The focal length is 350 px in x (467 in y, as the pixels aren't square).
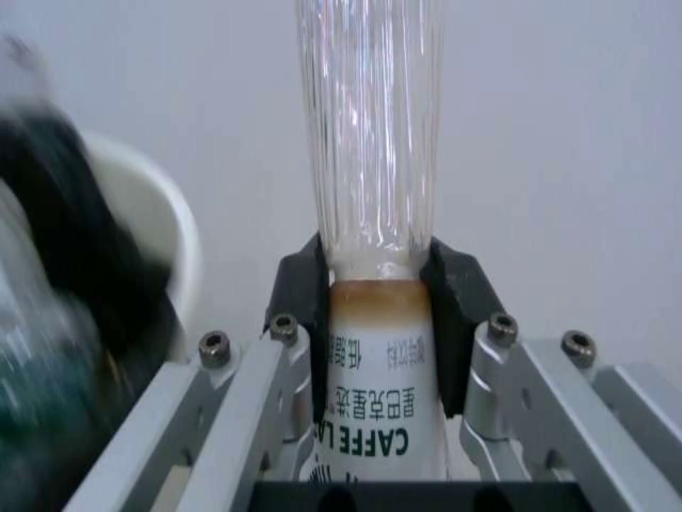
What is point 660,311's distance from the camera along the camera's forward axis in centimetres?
32.6

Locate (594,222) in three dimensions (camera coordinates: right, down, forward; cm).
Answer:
(24.6, -2.5, 33.2)

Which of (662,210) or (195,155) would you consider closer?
(662,210)

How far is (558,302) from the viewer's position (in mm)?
363

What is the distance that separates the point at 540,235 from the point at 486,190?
0.210ft

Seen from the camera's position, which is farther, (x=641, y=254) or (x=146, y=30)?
(x=146, y=30)

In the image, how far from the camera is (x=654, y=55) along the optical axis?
285mm

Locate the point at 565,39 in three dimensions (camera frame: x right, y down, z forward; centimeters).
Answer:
(20.2, -14.7, 30.8)

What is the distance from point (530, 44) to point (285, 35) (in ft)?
0.890

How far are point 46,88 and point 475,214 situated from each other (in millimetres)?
793

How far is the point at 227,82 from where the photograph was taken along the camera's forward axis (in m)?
0.480

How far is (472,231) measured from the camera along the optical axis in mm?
385

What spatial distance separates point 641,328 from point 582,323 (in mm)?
47

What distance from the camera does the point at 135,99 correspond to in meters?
0.568

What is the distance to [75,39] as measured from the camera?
59.5 centimetres

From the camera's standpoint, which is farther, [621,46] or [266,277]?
[266,277]

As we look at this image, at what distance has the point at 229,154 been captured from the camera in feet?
1.674
